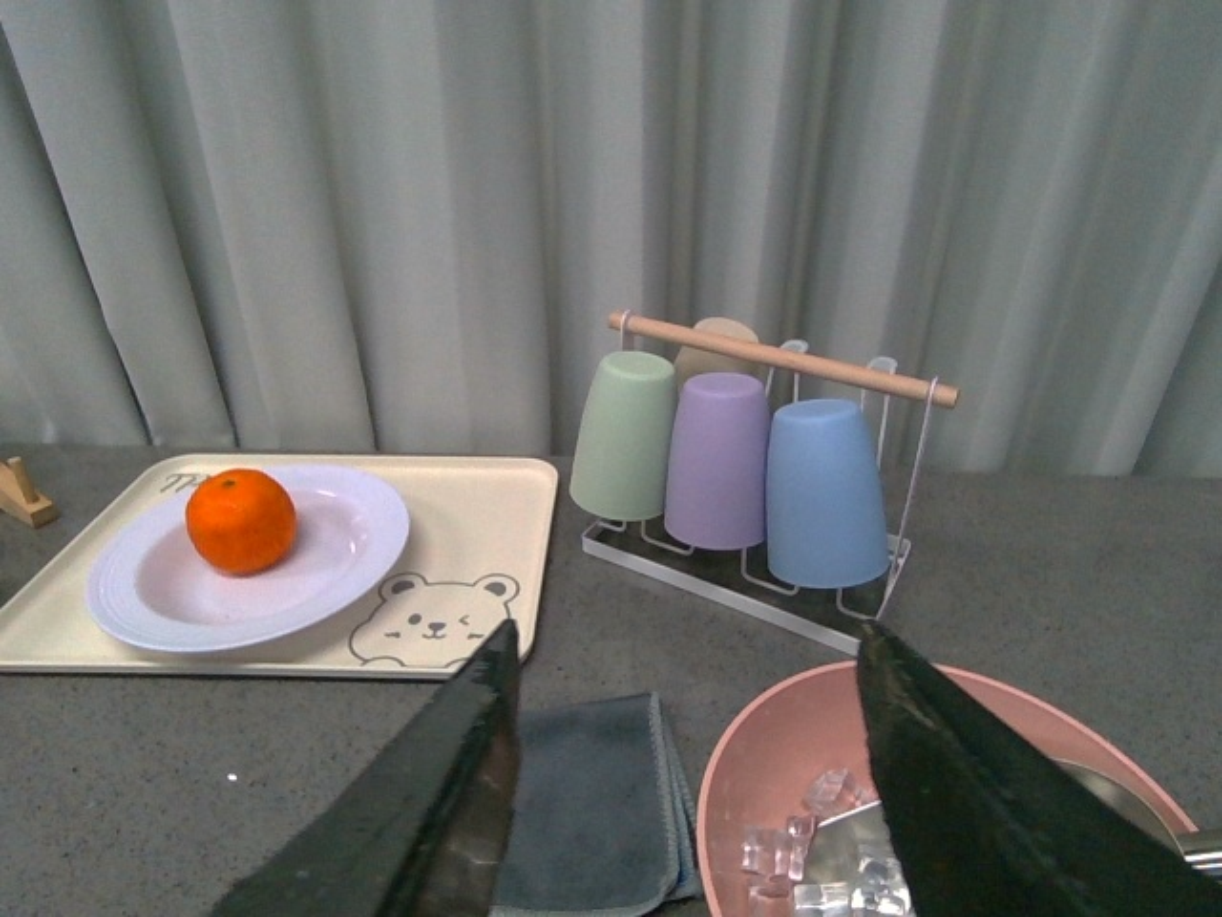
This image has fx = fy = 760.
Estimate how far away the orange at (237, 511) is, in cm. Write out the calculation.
Real size: about 8.0 cm
Opposite edges: (218, 473), (265, 567)
Apparent size = sqrt((265 - 218)^2 + (567 - 473)^2) = 105 px
Distance from the camera = focal length * real size / apparent size = 760 * 8.0 / 105 = 57.9 cm
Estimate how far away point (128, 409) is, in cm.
75.7
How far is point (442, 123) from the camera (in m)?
0.59
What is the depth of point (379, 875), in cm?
6.0
